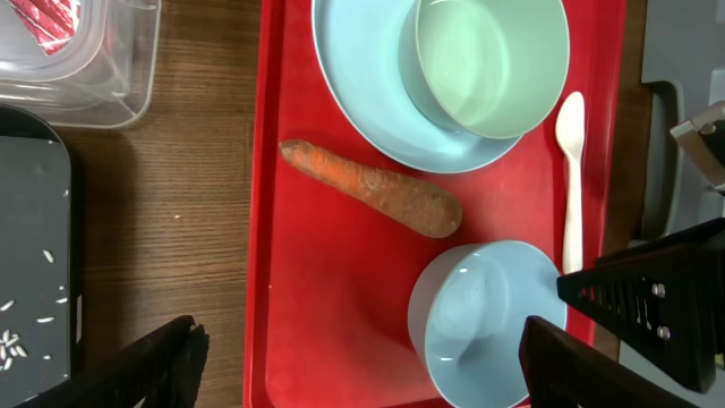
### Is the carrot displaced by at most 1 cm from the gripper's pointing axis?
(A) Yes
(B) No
B

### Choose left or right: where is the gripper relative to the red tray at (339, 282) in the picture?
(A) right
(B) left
A

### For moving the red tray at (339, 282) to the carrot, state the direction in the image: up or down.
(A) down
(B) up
B

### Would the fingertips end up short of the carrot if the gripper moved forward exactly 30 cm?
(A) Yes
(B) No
B

